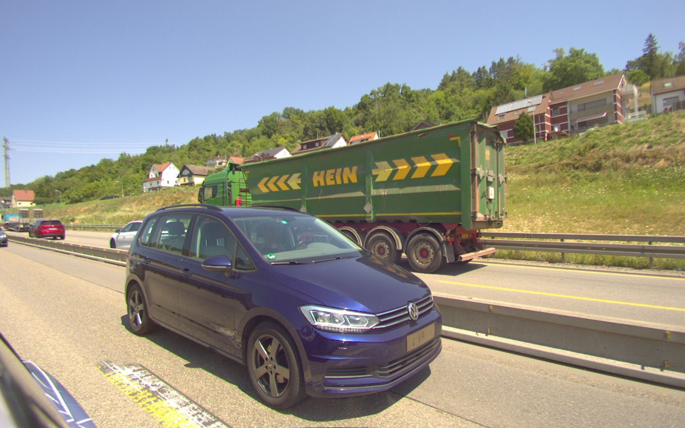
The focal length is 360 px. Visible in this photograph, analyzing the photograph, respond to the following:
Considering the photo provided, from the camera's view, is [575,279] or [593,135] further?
[593,135]

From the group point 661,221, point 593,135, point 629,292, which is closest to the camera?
point 629,292

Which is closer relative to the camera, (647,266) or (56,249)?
(647,266)

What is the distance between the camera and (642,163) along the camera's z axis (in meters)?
26.8

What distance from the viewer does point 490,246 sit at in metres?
8.69

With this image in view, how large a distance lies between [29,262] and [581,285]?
1759 centimetres

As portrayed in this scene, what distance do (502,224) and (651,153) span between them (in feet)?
91.3

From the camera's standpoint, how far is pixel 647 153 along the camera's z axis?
27.0 metres

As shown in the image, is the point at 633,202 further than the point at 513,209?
Yes

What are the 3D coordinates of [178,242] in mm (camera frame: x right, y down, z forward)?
(-2057, 370, 4608)

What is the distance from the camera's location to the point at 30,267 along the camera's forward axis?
38.8 ft

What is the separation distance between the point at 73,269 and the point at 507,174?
12632 mm

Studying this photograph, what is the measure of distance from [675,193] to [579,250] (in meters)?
18.2

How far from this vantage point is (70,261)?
13365 mm

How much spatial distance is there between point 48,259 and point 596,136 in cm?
4252

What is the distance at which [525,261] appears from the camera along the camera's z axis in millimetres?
10880

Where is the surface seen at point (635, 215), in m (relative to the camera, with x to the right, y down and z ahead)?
(15.29, 0.15, 18.23)

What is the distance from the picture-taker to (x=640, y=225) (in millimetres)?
17048

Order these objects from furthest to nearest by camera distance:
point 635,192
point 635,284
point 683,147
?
point 683,147 → point 635,192 → point 635,284

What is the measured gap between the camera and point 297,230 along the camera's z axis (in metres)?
4.68

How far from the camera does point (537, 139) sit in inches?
386

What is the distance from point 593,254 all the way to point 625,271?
1.67 meters

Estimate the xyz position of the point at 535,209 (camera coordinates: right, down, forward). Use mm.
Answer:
(5287, -74, 9493)
